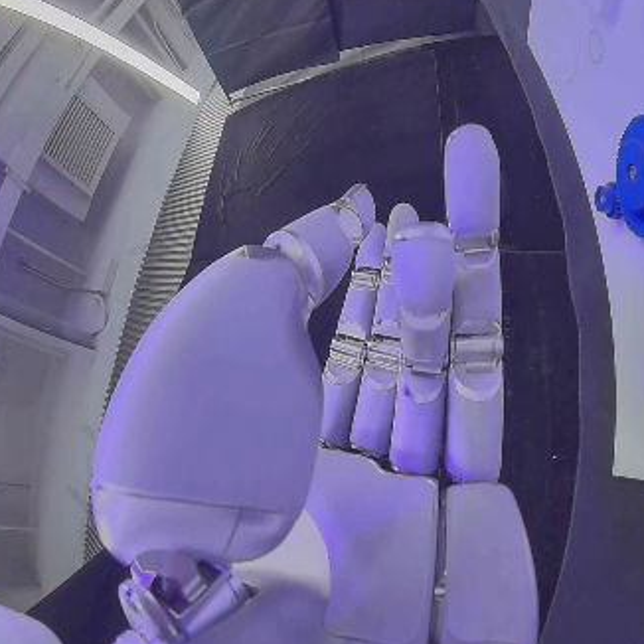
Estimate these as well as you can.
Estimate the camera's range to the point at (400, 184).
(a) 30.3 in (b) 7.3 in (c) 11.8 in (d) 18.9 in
a
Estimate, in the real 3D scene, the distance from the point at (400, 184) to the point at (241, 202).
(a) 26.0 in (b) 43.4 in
a
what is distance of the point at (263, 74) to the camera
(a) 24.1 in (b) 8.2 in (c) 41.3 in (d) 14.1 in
c
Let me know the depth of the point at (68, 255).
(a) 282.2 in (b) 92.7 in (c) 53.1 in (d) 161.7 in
c
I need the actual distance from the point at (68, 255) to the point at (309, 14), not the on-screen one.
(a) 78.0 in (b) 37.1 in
a
